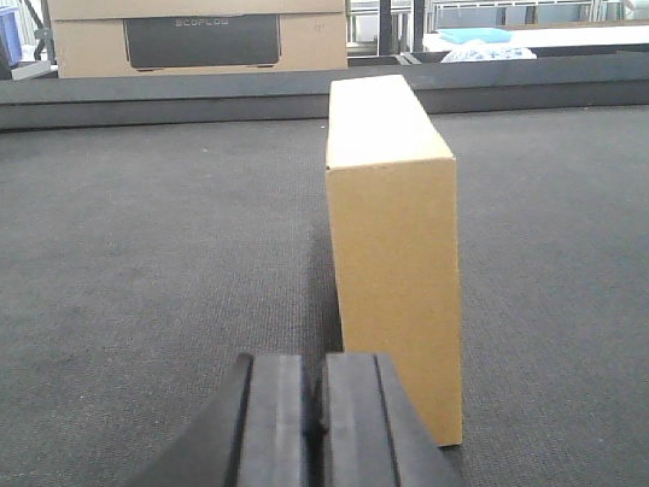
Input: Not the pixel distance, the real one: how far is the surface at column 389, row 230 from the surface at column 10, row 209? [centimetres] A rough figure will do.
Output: approx 53cm
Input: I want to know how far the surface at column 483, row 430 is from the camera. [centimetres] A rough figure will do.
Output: Looks like 31cm.
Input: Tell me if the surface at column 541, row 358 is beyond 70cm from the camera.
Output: No.
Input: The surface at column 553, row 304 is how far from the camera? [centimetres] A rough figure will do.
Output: I'd say 42cm.
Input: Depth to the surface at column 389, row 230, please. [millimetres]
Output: The surface at column 389, row 230 sits about 248mm away.
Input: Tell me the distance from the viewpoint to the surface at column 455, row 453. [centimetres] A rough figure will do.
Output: I'd estimate 30cm.
